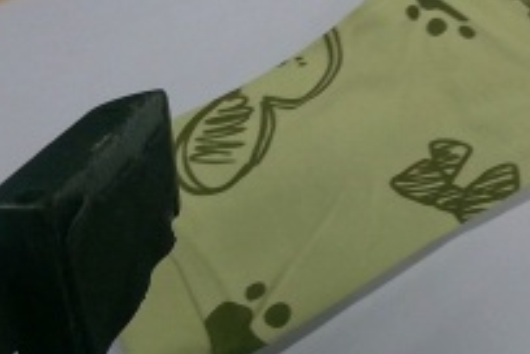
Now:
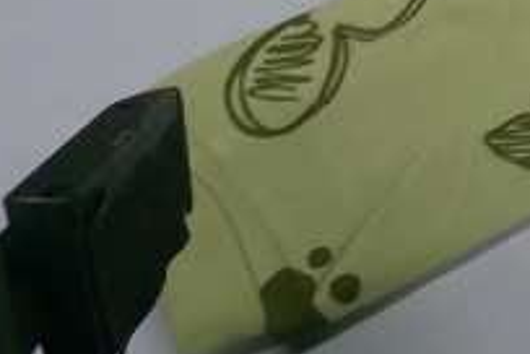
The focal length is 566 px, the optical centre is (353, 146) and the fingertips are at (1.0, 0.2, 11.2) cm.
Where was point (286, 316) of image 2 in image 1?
[228, 342]
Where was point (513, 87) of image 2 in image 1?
[412, 138]
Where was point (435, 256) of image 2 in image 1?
[353, 283]
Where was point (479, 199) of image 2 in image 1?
[388, 232]
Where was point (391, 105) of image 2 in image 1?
[312, 160]
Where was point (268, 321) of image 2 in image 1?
[213, 347]
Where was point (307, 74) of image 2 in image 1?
[240, 140]
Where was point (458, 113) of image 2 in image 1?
[368, 162]
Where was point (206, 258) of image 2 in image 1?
[158, 299]
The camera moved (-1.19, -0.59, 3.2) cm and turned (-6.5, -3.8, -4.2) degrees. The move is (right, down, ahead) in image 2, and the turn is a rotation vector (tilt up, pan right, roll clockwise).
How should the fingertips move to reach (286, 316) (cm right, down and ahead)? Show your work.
Match in image 1: (228, 342)
Lens distortion: small
With the camera's turn undone = (228, 342) rotated by (6.5, 3.8, 4.2) degrees = (259, 263)
Parallax in y = 263 - 316 = -53 px
Pixels from centre = 263 - 146 = 117 px
Depth = (focal length * move down - pixels from centre * move ahead) / parallax = (566 * (-0.59) - 117 * 3.2) / (-53) = (-333.94 - 374.4) / (-53) = -708.34 / (-53) = 13.4 cm
Right of the camera = (x - centre x) * depth / focal length = (286 - 353) * 13.4 / 566 = -1.6 cm
Down from the camera = (y - centre y) * depth / focal length = (316 - 146) * 13.4 / 566 = 4.0 cm
Offset = (right, down, depth) - fingertips = (-1.6, 4.0, 13.4) - (1.0, 0.2, 11.2) = (-2.6, 3.8, 2.2) cm
Would the fingertips close on that exact spot? no
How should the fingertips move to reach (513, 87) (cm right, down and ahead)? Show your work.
Match in image 1: (412, 138)
Lens distortion: small
With the camera's turn undone = (412, 138) rotated by (6.5, 3.8, 4.2) degrees = (454, 79)
Parallax in x = 454 - 513 = -59 px
Pixels from centre = 454 - 353 = 101 px
Depth = (focal length * move right - pixels from centre * move ahead) / parallax = (566 * (-1.19) - 101 * 3.2) / (-59) = (-673.54 - 323.2) / (-59) = -996.74 / (-59) = 16.9 cm
Right of the camera = (x - centre x) * depth / focal length = (513 - 353) * 16.9 / 566 = 4.8 cm
Down from the camera = (y - centre y) * depth / focal length = (87 - 146) * 16.9 / 566 = -1.8 cm
Offset = (right, down, depth) - fingertips = (4.8, -1.8, 16.9) - (1.0, 0.2, 11.2) = (3.8, -2.0, 5.7) cm
Would the fingertips close on that exact spot? no
